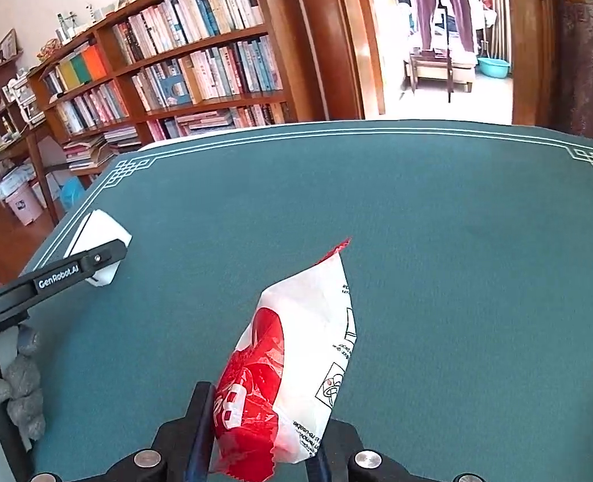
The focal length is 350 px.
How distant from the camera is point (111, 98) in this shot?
1.47 m

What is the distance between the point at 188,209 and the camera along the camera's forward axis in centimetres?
35.3

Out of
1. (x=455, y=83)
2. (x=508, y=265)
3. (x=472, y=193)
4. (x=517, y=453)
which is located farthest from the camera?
(x=455, y=83)

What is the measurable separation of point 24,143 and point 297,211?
223.9 centimetres

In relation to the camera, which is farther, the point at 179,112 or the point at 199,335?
the point at 179,112

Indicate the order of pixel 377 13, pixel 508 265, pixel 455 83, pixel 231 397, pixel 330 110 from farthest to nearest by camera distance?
pixel 455 83, pixel 377 13, pixel 330 110, pixel 508 265, pixel 231 397

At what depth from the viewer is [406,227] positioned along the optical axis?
0.27 m

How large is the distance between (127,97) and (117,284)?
1427mm

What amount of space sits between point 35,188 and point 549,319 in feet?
10.39

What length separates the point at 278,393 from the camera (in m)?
0.08

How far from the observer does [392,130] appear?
0.39m

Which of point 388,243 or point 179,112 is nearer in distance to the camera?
point 388,243

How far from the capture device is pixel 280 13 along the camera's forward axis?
3.180 feet

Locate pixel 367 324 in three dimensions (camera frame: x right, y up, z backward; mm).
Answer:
(45, -51, -212)

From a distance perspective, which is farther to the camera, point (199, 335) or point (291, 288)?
point (199, 335)

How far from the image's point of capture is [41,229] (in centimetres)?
215.8

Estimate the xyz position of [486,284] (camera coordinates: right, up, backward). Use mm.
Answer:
(133, -24, -216)

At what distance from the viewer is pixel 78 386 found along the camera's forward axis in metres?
0.21

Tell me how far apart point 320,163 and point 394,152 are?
0.08m

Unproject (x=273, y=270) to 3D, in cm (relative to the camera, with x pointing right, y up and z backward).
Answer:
(-1.7, -2.2, -26.2)

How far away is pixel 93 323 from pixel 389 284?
0.24 meters

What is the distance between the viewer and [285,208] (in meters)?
0.32

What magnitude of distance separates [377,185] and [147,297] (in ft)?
0.74
